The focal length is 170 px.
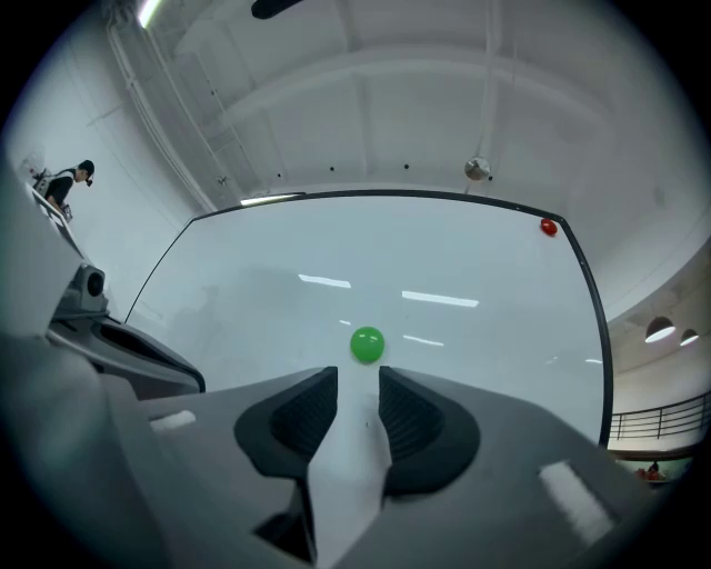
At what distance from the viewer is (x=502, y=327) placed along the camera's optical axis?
120 mm

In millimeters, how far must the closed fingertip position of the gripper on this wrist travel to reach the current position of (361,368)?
32

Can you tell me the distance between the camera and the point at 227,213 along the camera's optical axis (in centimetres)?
40.0

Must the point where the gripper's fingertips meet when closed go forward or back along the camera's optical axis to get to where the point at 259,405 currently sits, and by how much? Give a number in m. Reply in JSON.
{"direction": "back", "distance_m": 0.059}

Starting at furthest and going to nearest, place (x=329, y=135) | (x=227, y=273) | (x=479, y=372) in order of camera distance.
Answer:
(x=329, y=135) → (x=227, y=273) → (x=479, y=372)

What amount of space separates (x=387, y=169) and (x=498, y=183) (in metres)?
1.346

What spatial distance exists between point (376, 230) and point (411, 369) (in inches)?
6.59

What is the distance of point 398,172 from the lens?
1810 mm

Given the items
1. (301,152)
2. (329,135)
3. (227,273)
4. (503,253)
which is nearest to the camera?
(503,253)

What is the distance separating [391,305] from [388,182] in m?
2.155

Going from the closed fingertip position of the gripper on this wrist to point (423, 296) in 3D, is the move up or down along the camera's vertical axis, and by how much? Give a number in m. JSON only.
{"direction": "up", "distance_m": 0.042}

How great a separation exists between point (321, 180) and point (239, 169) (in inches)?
56.54

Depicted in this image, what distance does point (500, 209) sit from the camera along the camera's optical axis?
0.636 ft

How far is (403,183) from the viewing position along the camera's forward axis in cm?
180.3

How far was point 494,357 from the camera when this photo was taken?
0.361ft

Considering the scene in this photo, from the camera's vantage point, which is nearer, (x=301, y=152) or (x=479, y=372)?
(x=479, y=372)

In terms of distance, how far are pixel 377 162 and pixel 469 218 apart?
211.5 cm

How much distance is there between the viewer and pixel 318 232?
0.780ft

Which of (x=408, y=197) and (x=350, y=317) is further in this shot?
(x=408, y=197)

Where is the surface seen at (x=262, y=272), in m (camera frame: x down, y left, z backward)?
(-0.016, 0.133, -0.219)

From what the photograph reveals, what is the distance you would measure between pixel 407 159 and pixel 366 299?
7.072 feet

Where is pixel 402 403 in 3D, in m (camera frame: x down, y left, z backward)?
(0.060, -0.023, -0.072)

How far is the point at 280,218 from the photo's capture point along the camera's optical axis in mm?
290

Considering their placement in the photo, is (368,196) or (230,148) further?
(230,148)

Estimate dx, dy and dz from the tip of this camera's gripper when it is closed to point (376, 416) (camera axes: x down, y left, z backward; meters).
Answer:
(0.048, -0.022, -0.003)

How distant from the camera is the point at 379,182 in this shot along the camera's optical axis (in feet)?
6.219

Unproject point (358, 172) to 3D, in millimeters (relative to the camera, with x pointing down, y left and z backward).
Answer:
(-1462, -18, -1961)
